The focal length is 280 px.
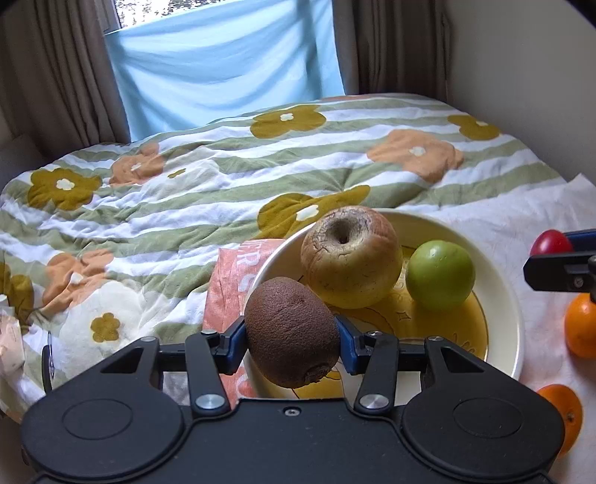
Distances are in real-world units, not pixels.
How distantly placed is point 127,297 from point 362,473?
581mm

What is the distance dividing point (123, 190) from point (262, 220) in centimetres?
55.8

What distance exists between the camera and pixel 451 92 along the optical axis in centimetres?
106.4

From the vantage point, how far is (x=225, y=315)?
21.1cm

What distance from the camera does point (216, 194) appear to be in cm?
68.3

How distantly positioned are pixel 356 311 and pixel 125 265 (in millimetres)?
583

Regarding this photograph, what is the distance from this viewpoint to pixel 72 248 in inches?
24.56

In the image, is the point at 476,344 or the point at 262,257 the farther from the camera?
the point at 262,257

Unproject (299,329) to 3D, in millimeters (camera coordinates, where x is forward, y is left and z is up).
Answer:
(124, -3, -32)

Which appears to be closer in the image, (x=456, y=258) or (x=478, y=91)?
(x=456, y=258)

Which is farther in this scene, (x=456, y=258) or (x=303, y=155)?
(x=303, y=155)

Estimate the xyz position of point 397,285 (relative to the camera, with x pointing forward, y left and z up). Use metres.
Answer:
(0.210, -0.084, -0.021)

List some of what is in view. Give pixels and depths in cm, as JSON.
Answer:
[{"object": "cream bowl", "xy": [503, 298], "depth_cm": 16.1}, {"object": "green fruit", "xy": [440, 274], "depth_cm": 16.3}, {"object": "flowered quilt", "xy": [224, 168], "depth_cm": 74.8}, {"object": "wrinkled apple", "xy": [352, 257], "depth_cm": 16.5}, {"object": "white cloth", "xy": [503, 231], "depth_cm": 23.3}, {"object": "kiwi", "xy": [292, 333], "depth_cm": 12.3}]

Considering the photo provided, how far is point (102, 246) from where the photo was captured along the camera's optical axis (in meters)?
0.63

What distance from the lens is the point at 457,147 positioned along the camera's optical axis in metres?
0.69

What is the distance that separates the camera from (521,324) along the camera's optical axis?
0.454 ft

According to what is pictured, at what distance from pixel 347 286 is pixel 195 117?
138.7 centimetres

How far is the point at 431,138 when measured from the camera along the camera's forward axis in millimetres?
721
